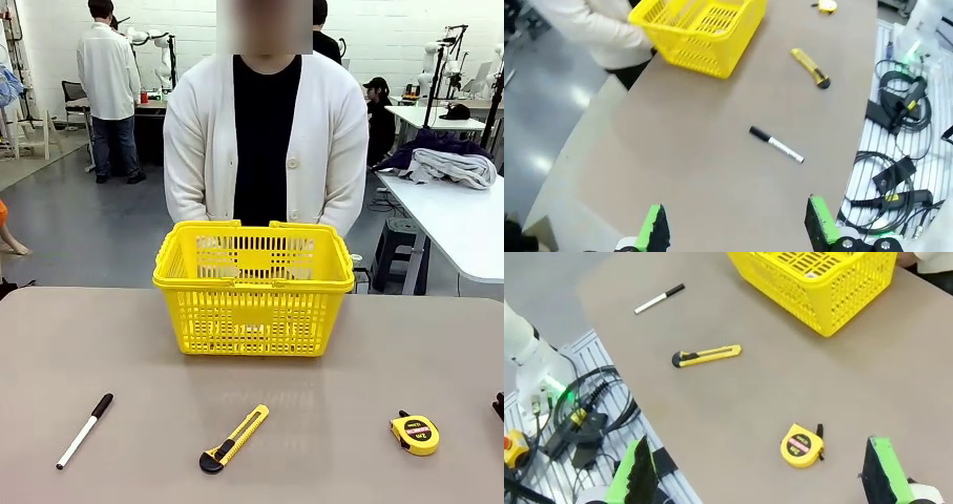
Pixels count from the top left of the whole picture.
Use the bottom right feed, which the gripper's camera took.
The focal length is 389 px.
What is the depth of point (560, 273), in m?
2.880
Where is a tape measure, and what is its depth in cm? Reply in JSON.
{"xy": [801, 444], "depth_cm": 57.5}
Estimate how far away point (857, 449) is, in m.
0.568
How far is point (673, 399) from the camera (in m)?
0.722
